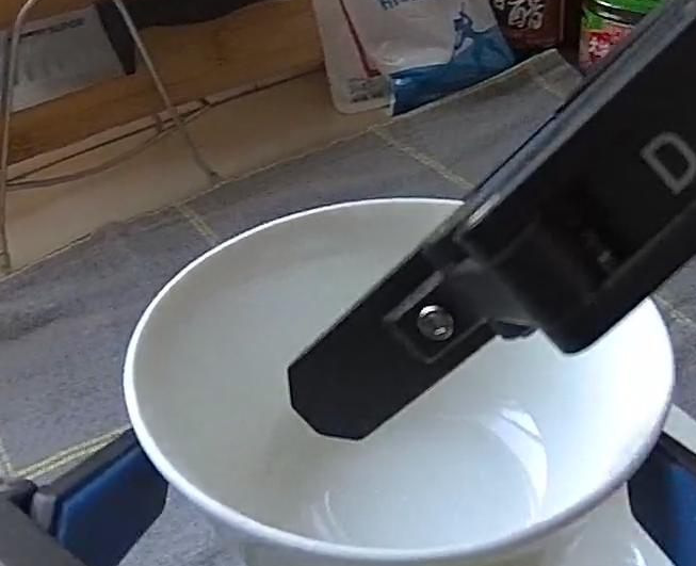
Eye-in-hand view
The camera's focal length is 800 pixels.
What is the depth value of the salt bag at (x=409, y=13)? 21.3 inches
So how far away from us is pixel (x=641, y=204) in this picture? 2.7 inches
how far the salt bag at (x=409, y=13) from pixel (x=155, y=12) 7.5 inches
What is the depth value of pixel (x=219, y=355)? 6.9 inches
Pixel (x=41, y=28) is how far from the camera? 16.2 inches
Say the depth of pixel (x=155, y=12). 17.3 inches
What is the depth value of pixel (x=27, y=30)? 16.0 inches
